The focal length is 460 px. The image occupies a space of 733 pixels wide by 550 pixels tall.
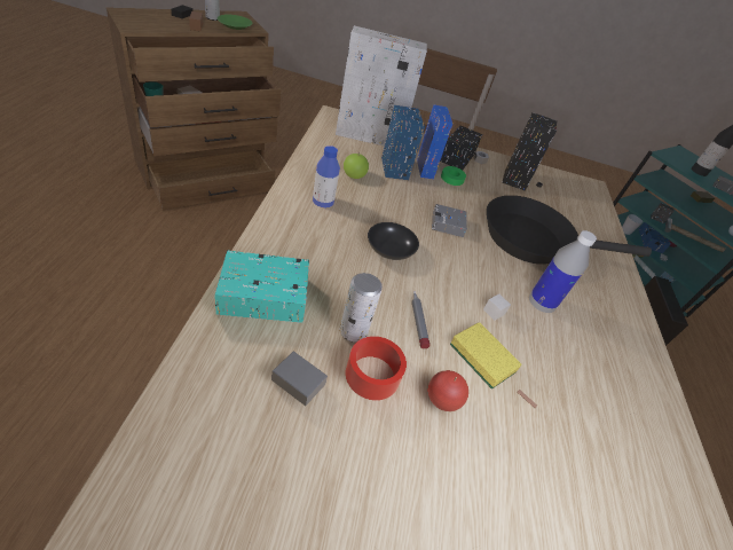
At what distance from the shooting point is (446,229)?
1107 millimetres

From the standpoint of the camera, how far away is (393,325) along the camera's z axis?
876mm

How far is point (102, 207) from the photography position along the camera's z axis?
90.07 inches

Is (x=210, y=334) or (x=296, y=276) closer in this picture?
(x=210, y=334)

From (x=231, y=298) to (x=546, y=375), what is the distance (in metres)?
0.598

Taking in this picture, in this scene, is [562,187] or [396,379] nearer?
[396,379]

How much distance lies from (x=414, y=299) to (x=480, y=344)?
0.156 meters

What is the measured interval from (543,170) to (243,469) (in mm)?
1247

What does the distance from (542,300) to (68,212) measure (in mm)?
2245

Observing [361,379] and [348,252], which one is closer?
[361,379]

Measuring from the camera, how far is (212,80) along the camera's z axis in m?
2.304

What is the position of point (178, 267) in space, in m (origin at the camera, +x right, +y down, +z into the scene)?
(-0.872, -0.034, 2.109)

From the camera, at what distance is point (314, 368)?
0.742 m

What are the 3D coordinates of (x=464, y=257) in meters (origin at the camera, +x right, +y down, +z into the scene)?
(0.229, -0.041, 1.064)

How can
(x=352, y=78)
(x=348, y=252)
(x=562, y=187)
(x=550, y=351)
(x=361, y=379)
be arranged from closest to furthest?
(x=361, y=379) → (x=550, y=351) → (x=348, y=252) → (x=352, y=78) → (x=562, y=187)

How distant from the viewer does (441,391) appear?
73.1cm

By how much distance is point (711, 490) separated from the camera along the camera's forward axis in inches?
29.80

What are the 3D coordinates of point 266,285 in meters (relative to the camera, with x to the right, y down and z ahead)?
(-0.179, 0.019, 0.814)

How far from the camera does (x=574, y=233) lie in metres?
1.150

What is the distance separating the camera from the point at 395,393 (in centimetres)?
77.2

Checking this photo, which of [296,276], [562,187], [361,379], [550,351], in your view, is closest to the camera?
[361,379]

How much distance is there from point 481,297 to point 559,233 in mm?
362

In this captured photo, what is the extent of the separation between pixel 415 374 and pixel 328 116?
36.80 inches
